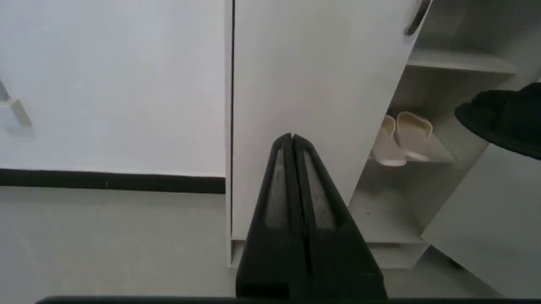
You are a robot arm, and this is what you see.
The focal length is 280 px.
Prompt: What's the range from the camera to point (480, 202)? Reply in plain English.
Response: I'd say 41.5 cm.

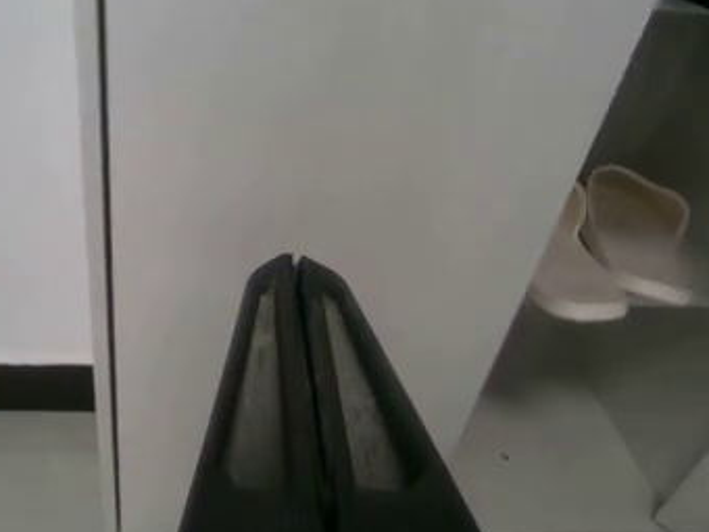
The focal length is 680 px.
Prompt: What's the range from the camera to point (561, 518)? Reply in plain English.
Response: I'd say 46.7 cm.

